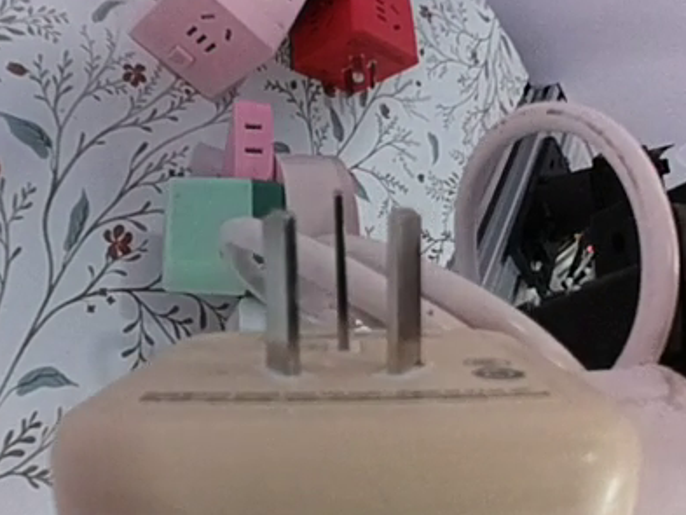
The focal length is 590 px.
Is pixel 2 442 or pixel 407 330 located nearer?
pixel 407 330

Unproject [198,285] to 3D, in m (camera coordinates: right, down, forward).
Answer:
(-0.056, 0.010, 0.226)

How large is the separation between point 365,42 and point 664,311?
277mm

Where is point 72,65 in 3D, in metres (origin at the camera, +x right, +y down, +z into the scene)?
(-0.128, -0.093, 0.256)

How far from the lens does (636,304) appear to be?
0.116 metres

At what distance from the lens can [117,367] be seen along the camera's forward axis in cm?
24.7

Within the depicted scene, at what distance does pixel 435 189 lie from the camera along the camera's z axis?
1.488 feet

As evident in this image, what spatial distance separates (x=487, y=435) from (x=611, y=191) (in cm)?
52.9

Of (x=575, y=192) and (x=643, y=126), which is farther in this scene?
(x=643, y=126)

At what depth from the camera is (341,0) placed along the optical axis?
33.2 centimetres

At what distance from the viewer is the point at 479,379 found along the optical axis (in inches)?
2.28

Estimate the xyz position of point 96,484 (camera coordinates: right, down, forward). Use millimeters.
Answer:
(-21, 19, 46)

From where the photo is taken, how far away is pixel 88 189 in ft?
0.827

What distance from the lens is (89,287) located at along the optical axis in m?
0.244

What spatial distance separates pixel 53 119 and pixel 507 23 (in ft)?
1.896

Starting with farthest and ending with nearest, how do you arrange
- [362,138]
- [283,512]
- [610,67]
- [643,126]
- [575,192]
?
[643,126], [610,67], [575,192], [362,138], [283,512]

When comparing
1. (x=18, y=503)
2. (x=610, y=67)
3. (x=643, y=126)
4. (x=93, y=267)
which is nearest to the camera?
(x=18, y=503)

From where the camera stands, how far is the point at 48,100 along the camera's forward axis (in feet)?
0.801

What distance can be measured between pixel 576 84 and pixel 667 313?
68.8 centimetres

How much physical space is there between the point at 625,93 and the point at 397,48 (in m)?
0.474

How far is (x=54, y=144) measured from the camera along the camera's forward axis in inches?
9.60

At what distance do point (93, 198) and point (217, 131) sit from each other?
0.276 ft

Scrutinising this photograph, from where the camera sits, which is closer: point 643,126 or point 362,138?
point 362,138
